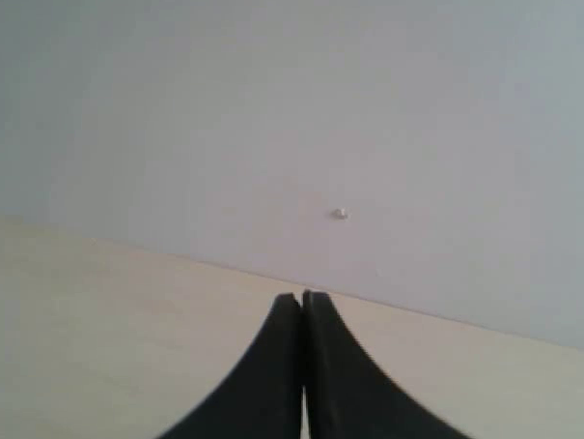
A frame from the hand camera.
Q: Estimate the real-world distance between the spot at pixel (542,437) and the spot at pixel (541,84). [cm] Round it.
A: 43 cm
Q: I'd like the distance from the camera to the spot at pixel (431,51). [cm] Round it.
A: 60 cm
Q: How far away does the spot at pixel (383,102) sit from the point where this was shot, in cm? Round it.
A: 62 cm
